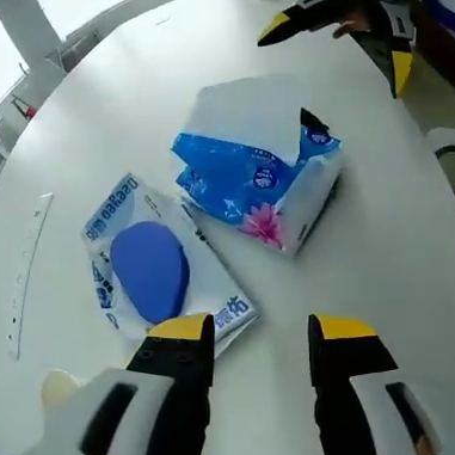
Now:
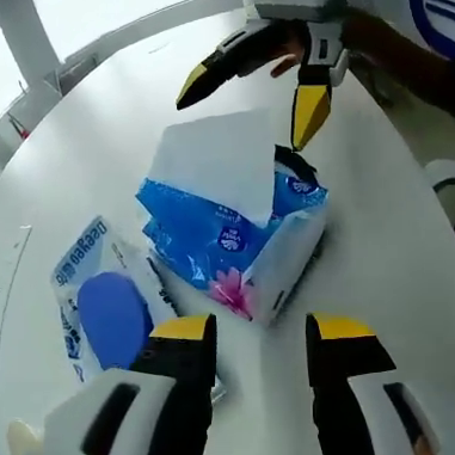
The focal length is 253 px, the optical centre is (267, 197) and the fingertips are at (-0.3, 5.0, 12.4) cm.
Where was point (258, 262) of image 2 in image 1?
[287, 196]
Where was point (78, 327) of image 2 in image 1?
[111, 278]
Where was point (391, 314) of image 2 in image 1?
[395, 265]
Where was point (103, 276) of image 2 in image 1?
[137, 226]
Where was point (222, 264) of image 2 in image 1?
[255, 200]
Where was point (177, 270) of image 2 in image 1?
[211, 212]
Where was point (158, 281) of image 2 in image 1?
[193, 223]
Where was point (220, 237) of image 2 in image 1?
[254, 176]
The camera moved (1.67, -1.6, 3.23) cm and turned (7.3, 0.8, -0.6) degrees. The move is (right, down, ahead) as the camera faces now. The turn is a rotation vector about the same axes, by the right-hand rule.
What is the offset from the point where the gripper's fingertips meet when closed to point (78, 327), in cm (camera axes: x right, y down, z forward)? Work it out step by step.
Same point in image 1: (111, 278)
Lens distortion: too large to triangulate
Depth ≈ 16.5 cm
Right of the camera ≈ -17.9 cm
Down from the camera ≈ 12.3 cm
From the fingertips = (right, down, depth) − fingertips = (-17.9, 12.3, 16.5) − (-0.3, 5.0, 12.4) = (-17.6, 7.3, 4.1) cm
Between the fingers? no
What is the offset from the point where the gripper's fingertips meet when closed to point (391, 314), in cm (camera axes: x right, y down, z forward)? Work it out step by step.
Same point in image 1: (395, 265)
Lens distortion: too large to triangulate
Depth ≈ 15.0 cm
Right of the camera ≈ 8.7 cm
Down from the camera ≈ 8.3 cm
From the fingertips = (right, down, depth) − fingertips = (8.7, 8.3, 15.0) − (-0.3, 5.0, 12.4) = (9.0, 3.3, 2.6) cm
Between the fingers? no
